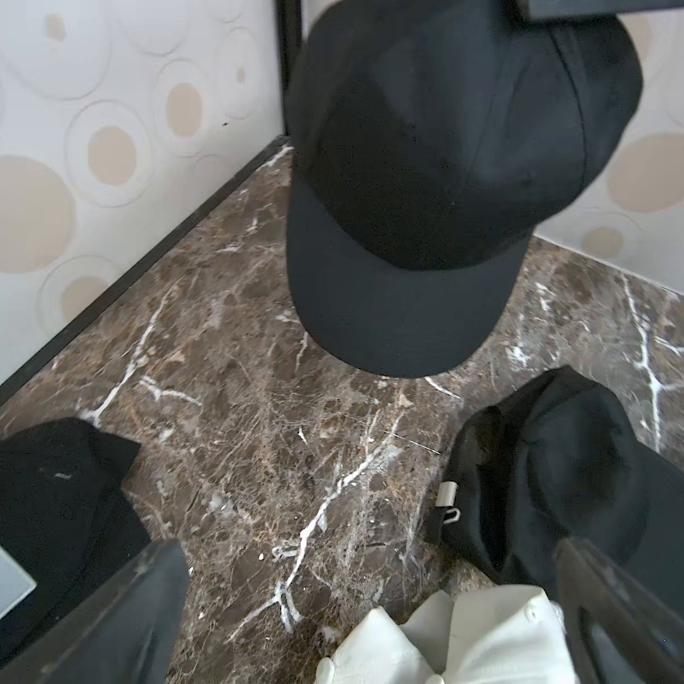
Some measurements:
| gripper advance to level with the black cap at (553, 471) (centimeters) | 16.5 |
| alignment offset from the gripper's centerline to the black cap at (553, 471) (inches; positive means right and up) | 5.8, -5.4 |
